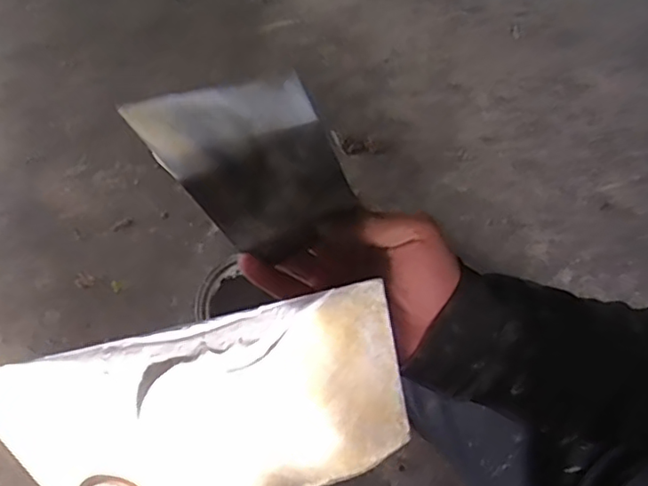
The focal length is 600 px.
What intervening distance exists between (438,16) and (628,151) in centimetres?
43.4

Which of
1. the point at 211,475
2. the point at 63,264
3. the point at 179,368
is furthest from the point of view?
the point at 63,264

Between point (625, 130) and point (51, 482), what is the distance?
3.647 feet

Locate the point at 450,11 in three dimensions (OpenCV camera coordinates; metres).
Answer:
(0.242, -0.441, 1.178)

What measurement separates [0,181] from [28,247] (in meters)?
0.14

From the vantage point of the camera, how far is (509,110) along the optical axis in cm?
106.8

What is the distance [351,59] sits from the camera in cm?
116.2

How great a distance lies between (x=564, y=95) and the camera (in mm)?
1084

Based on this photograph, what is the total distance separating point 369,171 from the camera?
1.06m

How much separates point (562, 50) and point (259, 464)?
3.817 ft

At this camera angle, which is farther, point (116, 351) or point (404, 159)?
point (404, 159)

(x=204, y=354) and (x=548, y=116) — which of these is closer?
(x=204, y=354)

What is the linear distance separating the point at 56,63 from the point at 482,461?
1.06 metres

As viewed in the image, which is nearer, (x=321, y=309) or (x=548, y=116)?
(x=321, y=309)

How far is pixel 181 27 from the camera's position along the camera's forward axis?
1.21 m

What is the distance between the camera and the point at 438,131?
1065 mm

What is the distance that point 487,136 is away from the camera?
105.2 cm

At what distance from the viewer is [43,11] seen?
3.897ft

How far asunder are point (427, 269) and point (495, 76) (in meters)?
0.90

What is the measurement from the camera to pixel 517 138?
104.9 centimetres

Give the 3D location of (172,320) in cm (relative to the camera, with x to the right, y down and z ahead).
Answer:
(-23.7, 12.3, 94.6)

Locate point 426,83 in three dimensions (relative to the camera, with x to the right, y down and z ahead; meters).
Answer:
(0.190, -0.294, 1.130)

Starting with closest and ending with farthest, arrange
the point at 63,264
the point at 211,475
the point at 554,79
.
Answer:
the point at 211,475 < the point at 63,264 < the point at 554,79
